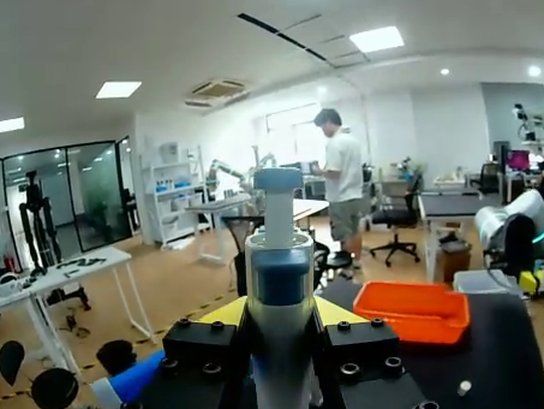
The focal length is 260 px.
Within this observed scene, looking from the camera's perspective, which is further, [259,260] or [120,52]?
[120,52]

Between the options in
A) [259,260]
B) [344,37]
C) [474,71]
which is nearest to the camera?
[259,260]

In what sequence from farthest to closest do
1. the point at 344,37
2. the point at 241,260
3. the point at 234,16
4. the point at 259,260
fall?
1. the point at 344,37
2. the point at 234,16
3. the point at 241,260
4. the point at 259,260

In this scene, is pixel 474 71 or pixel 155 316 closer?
pixel 155 316

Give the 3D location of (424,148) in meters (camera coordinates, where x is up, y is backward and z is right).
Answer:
(1.103, -4.305, 2.998)

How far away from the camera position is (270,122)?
6284mm

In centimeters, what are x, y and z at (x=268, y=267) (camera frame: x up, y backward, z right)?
(-2.0, -7.9, -0.1)

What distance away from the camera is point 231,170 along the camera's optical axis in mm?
2867

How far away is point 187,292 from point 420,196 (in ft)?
8.43

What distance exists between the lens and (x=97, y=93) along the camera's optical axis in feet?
8.98

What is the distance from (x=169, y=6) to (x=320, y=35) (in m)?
1.71

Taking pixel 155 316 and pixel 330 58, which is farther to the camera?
pixel 330 58

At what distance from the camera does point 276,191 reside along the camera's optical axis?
83 millimetres

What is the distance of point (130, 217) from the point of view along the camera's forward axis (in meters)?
5.36

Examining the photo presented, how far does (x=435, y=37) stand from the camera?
2211 millimetres

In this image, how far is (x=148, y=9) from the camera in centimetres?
146.0

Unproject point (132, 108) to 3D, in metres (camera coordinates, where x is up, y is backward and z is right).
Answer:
(1.761, -3.985, -2.589)

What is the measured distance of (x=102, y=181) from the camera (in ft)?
15.45

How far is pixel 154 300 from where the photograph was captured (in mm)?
2366

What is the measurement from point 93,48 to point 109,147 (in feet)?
11.92

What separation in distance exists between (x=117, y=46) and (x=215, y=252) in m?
3.09

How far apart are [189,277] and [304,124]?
4.36 meters

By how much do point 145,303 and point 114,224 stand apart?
11.510ft
